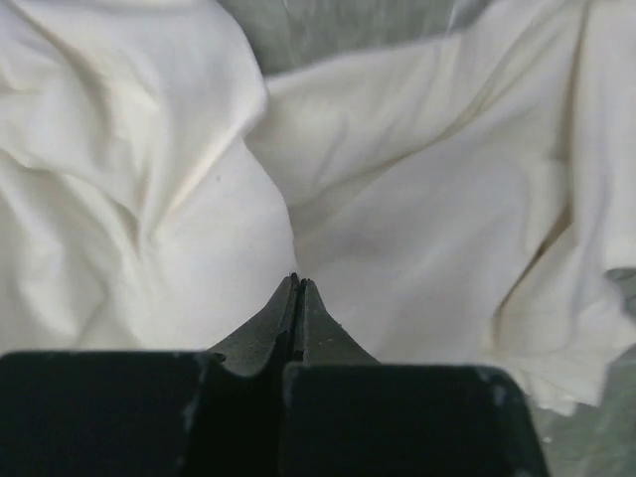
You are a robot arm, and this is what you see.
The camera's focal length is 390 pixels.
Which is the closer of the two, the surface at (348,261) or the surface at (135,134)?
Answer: surface at (135,134)
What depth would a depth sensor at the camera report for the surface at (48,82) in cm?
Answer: 17
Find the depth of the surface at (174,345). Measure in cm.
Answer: 21
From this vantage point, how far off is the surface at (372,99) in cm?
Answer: 21
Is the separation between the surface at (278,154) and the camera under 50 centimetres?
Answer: Yes.
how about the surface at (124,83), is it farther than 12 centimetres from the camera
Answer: Yes.
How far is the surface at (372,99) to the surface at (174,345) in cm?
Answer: 17
